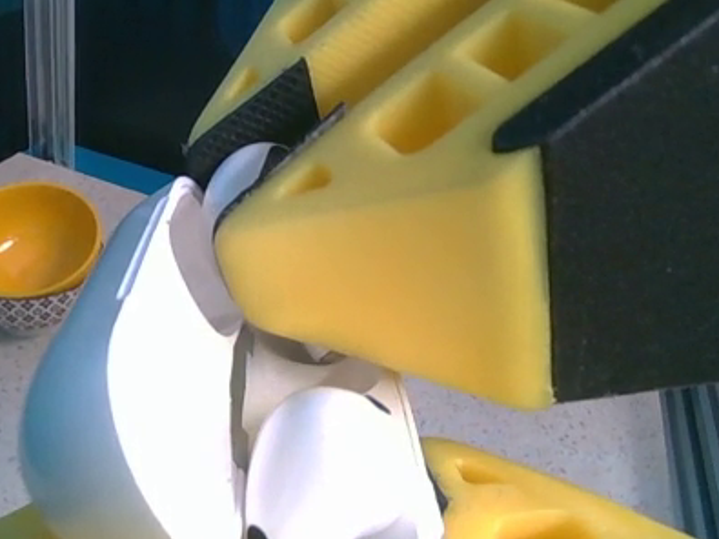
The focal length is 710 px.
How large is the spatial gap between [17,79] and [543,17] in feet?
2.61

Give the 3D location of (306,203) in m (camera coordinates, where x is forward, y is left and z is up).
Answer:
(0.075, 0.006, 0.007)

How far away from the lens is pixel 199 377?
0.224 feet

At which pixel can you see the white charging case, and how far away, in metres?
[126,419], 0.052 metres

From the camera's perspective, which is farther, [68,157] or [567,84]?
[68,157]

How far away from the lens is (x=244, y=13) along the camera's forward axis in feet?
2.27

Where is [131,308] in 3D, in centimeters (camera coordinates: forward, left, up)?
(6.1, 2.0, -0.3)

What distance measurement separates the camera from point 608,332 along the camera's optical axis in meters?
0.08

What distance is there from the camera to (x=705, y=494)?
56.1 cm

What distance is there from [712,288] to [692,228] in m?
0.01

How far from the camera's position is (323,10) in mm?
104

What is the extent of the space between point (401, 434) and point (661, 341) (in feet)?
0.11

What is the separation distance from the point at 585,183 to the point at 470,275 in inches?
0.56

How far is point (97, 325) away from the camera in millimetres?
57

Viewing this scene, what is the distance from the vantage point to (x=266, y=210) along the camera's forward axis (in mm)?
78

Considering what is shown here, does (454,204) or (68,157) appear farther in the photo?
(68,157)

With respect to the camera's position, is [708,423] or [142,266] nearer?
[142,266]

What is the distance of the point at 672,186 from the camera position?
0.07 m
